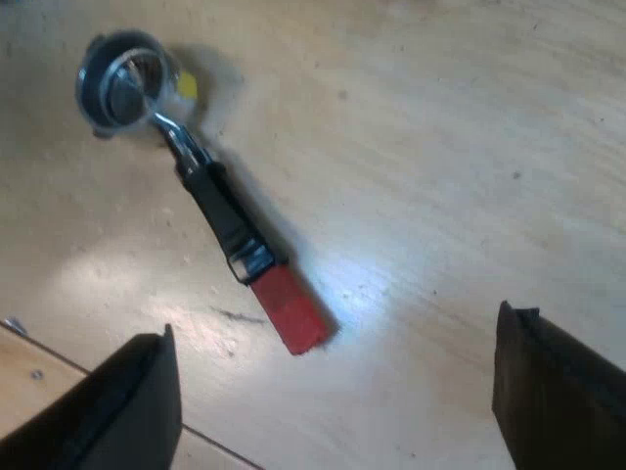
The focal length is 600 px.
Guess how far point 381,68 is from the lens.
13.4 inches
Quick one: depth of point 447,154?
13.0 inches
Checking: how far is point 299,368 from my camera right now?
13.3 inches
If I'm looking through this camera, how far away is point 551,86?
12.6 inches
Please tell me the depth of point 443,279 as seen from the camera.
12.8 inches
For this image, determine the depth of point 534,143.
12.6 inches
